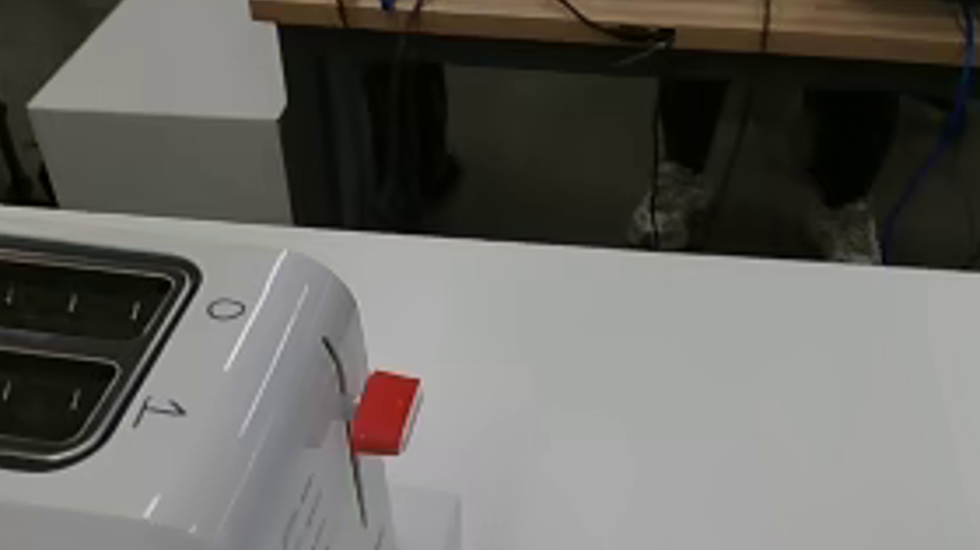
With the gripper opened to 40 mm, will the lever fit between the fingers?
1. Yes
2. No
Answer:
1
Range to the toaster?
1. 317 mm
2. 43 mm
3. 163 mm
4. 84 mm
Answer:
1
